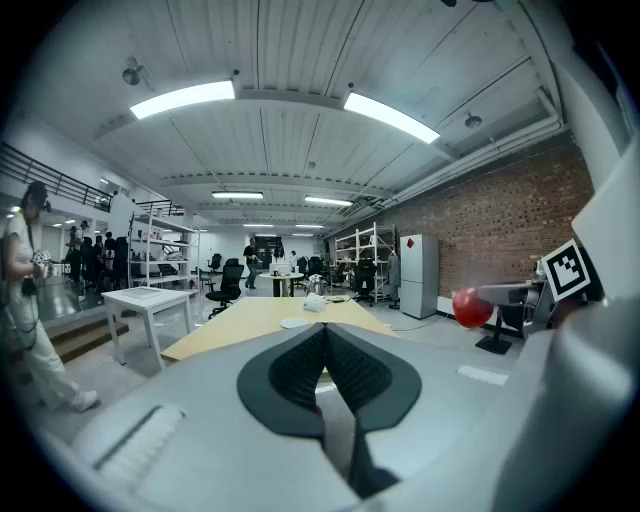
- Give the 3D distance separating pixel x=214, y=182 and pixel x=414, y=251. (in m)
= 4.17
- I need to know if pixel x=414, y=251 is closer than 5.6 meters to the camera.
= Yes.
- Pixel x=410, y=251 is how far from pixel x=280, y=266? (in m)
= 2.57
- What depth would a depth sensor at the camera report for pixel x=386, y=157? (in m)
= 2.30
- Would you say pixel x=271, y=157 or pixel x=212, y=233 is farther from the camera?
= pixel x=212, y=233
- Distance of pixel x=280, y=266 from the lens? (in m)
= 3.06
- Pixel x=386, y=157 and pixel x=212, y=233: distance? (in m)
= 6.02
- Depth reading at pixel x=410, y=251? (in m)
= 2.53
